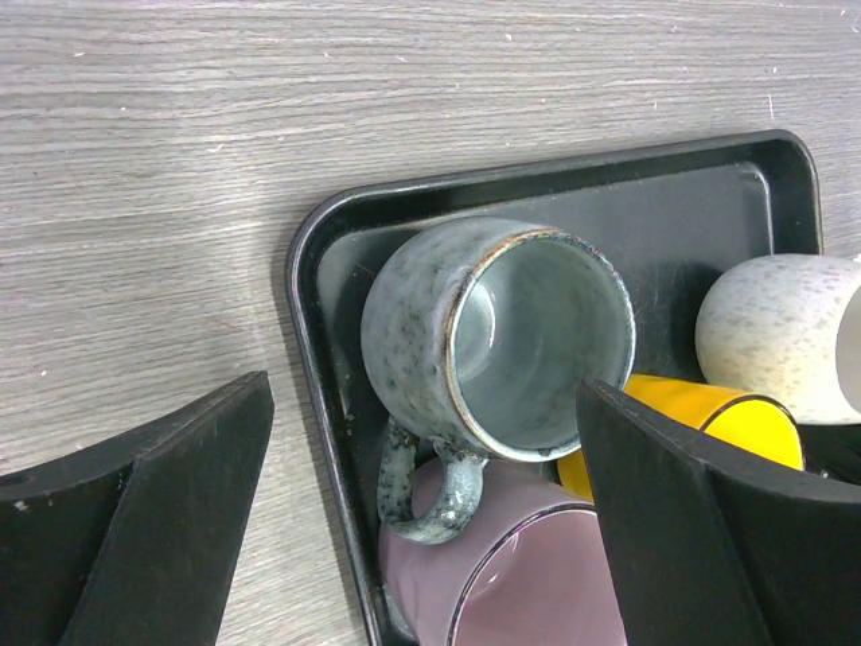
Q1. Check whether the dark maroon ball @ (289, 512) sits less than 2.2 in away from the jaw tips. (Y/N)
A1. no dark maroon ball in this image

Q2. Do you have the grey-green cup in sight? (Y/N)
A2. Y

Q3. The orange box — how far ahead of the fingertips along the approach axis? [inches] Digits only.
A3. not in the image

Q4. Point to the mauve cup.
A4. (537, 579)

